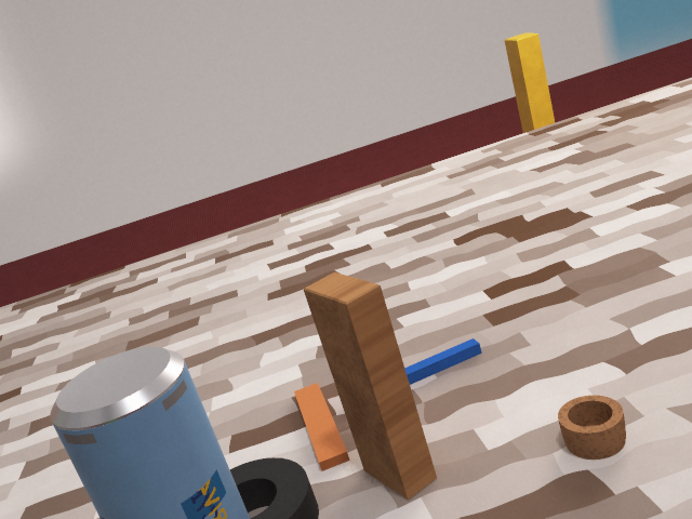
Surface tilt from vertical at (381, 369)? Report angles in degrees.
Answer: About 0°.
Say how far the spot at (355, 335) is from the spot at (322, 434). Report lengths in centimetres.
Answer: About 12.2 cm.
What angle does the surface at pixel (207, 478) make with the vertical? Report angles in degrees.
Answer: About 0°.
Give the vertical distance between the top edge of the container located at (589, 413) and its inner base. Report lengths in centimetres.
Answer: About 1.5 cm.
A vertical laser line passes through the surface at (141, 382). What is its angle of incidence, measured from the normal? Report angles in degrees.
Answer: About 1°.
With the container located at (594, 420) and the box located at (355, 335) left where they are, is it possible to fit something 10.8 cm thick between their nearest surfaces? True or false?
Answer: False.
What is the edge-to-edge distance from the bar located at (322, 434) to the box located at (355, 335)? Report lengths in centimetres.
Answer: About 1.6 cm.
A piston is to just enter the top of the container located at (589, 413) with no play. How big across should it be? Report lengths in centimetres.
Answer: About 2.2 cm.
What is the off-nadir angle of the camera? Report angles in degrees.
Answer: About 70°.
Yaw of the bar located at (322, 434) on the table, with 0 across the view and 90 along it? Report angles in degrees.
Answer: About 76°.
